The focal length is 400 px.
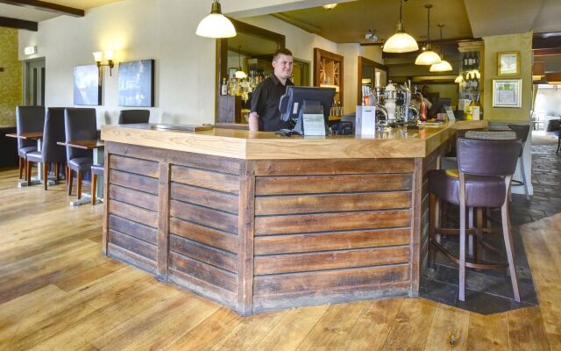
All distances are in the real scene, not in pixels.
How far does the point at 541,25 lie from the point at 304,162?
5.69 m

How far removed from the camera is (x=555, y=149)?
13.5 m

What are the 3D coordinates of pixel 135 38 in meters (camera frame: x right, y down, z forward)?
(-2.22, -2.10, 6.19)

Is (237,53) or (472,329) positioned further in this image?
(237,53)

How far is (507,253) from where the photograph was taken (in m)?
2.64

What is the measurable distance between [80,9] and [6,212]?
4.02m

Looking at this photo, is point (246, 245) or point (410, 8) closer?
point (246, 245)

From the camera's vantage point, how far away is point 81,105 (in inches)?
283

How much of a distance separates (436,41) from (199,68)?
5646 mm

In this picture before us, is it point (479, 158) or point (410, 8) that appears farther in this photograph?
point (410, 8)

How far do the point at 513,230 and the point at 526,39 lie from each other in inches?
140

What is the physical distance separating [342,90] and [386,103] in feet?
17.2

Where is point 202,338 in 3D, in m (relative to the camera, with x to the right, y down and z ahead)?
(-0.40, 0.84, 2.09)

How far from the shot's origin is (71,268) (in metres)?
3.01

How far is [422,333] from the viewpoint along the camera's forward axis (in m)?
2.15

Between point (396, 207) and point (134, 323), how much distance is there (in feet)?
5.52

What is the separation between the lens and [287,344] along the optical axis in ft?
6.70

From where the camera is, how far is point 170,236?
8.93 feet

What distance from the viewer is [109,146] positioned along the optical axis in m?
3.16

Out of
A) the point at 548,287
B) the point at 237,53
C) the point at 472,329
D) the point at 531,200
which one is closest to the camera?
the point at 472,329

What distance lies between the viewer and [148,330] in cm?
216

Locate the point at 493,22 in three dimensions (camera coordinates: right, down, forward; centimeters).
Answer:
(292, -210, 555)

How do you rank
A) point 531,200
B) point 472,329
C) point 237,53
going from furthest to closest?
point 237,53, point 531,200, point 472,329
